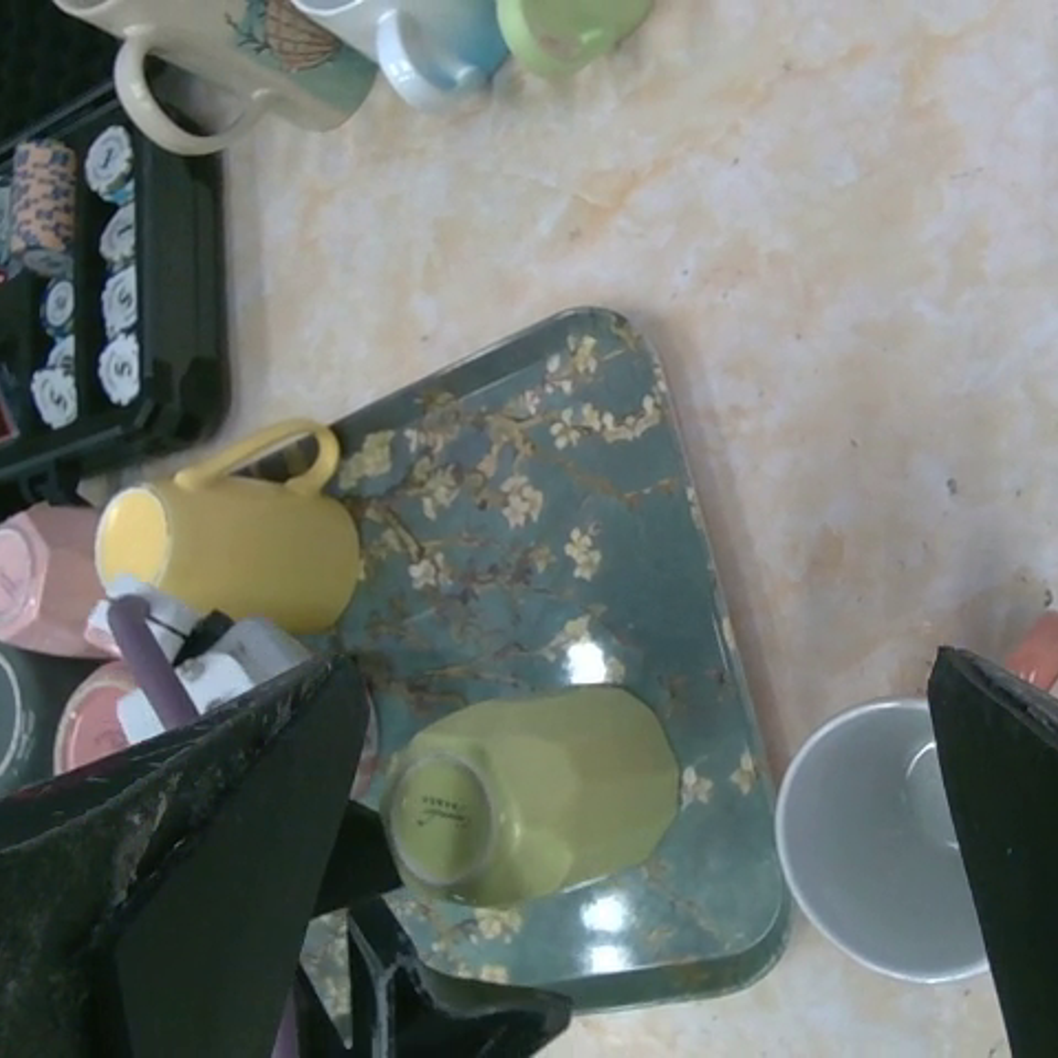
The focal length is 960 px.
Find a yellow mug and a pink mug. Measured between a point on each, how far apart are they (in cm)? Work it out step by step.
Yellow mug: pixel (239, 545), depth ~ 44.6 cm
Pink mug: pixel (36, 574), depth ~ 45.1 cm
Difference across the image ~ 10.1 cm
Depth difference = 45.1 - 44.6 = 0.5 cm
Total distance = sqrt(difference across the image**2 + depth difference**2) = sqrt(10.1**2 + 0.5**2) = 10.1 cm
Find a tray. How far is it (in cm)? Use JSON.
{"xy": [510, 483], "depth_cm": 46.9}
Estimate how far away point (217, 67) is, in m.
0.48
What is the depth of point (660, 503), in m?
0.43
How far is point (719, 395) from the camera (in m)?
0.43
